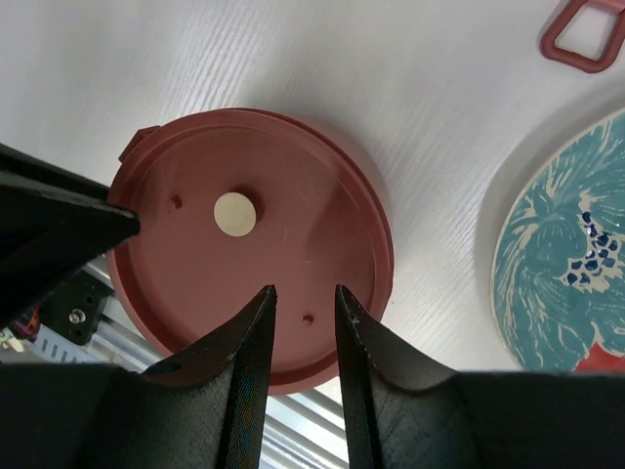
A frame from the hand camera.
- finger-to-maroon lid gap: 8 centimetres
